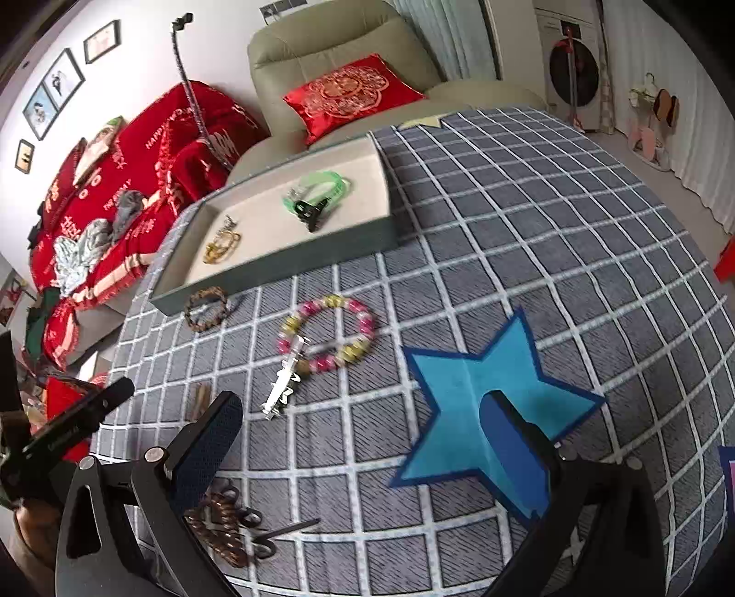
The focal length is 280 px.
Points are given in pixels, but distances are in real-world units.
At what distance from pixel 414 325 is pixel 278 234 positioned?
0.638ft

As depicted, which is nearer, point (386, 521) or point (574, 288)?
point (386, 521)

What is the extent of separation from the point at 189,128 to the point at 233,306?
1.10 metres

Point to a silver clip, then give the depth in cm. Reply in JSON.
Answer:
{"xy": [285, 386], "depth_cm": 18.5}

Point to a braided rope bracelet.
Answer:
(206,306)

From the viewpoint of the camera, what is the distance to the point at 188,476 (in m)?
0.07

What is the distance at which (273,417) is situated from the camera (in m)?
0.18

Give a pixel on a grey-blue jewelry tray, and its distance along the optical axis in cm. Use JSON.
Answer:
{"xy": [276, 269], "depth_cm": 24.5}

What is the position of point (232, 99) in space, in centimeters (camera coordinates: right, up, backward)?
(-69.5, 116.3, -109.1)

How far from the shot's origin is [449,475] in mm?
130

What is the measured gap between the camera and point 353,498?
5.41 inches

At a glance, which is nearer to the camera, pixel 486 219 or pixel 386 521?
pixel 386 521

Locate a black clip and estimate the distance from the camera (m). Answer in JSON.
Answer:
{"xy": [310, 214], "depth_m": 0.278}

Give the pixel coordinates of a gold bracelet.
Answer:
(221, 246)

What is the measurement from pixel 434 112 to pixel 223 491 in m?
0.87

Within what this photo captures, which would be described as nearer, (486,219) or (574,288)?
(574,288)

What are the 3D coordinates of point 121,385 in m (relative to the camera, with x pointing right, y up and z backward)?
(-0.196, -0.059, -0.165)

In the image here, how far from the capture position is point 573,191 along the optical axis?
21.0 centimetres

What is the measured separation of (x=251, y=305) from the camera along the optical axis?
253 millimetres

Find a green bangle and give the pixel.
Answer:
[322,184]

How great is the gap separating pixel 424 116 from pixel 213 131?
92.5 centimetres

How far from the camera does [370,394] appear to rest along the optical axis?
0.17 m

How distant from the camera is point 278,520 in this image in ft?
0.45
